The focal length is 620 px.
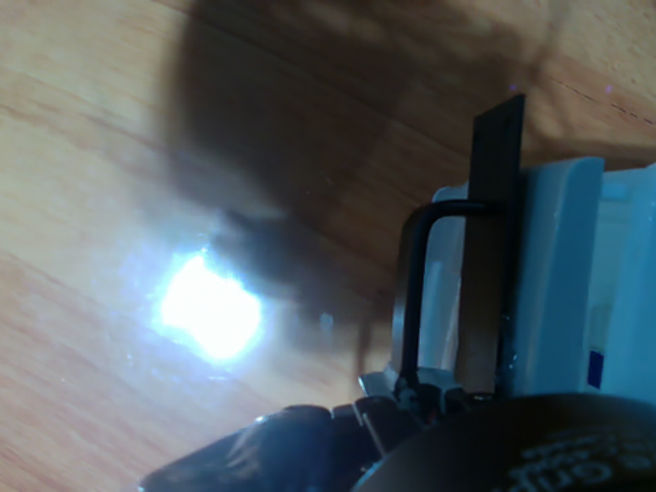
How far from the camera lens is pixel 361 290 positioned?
36.9 cm

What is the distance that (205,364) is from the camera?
359 mm

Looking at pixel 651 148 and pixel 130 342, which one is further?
pixel 651 148

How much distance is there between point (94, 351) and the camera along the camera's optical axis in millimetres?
351

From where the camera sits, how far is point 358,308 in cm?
37.0

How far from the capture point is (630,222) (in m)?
0.188

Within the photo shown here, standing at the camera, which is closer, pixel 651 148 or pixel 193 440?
pixel 193 440

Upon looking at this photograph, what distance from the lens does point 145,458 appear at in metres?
0.358

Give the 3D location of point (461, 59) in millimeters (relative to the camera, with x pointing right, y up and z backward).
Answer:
(78, 110, -370)

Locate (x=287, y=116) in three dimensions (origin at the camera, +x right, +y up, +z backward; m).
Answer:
(-0.023, 0.075, -0.358)

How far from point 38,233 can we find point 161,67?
4.57 inches

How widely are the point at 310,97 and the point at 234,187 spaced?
0.225 ft

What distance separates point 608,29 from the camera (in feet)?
1.250

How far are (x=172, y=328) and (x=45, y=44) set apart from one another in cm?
17.3

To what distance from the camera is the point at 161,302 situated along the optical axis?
35.4 centimetres

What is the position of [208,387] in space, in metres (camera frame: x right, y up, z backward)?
(-0.070, -0.083, -0.360)

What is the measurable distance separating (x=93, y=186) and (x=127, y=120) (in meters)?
0.042

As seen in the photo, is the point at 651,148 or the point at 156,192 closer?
the point at 156,192

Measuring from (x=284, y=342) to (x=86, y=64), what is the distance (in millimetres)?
193

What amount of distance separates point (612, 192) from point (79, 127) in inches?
10.83

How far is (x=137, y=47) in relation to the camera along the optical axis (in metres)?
0.345
